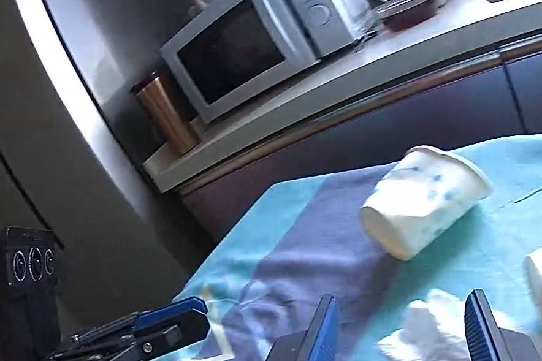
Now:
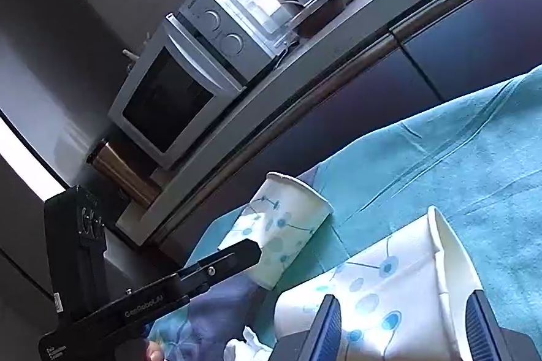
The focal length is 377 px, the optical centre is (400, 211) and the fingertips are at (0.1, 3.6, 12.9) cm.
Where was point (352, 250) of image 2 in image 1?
[519, 235]
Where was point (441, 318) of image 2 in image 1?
out of view
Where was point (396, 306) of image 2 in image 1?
out of view
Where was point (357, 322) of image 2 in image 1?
out of view
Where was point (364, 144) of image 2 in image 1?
[507, 146]
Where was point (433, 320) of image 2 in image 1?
out of view
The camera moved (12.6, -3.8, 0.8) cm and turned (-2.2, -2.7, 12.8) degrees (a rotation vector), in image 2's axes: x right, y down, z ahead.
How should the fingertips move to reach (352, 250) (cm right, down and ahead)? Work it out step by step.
Same point in image 1: (519, 235)
Lens distortion: small
Corrected for the turn = (519, 235) rotated by (2.2, 2.7, -12.8) degrees = (539, 192)
Shift in x = 539 - 352 = 187 px
Pixels from centre = 539 - 400 = 139 px
Depth = (focal length * move right - pixels from centre * move ahead) / shift = (377 * 12.6 - 139 * 0.8) / 187 = (4750.2 - 111.2) / 187 = 4639 / 187 = 24.8 cm
Right of the camera = (x - centre x) * depth / focal length = (352 - 400) * 24.8 / 377 = -3.2 cm
Down from the camera = (y - centre y) * depth / focal length = (250 - 211) * 24.8 / 377 = 2.6 cm
Offset = (right, down, depth) - fingertips = (-3.2, 2.6, 24.8) - (0.1, 3.6, 12.9) = (-3.3, -1.0, 11.9) cm
Between the fingers? no
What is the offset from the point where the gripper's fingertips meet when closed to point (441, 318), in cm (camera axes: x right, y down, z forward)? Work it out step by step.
Same point in image 1: out of view, so can't triangulate
Depth by eye: about 11.4 cm
Right of the camera = (x - centre x) * depth / focal length = (441 - 400) * 11.4 / 377 = 1.2 cm
Down from the camera = (y - centre y) * depth / focal length = (318 - 211) * 11.4 / 377 = 3.2 cm
Offset = (right, down, depth) - fingertips = (1.2, 3.2, 11.4) - (0.1, 3.6, 12.9) = (1.1, -0.4, -1.5) cm
Between the fingers? yes
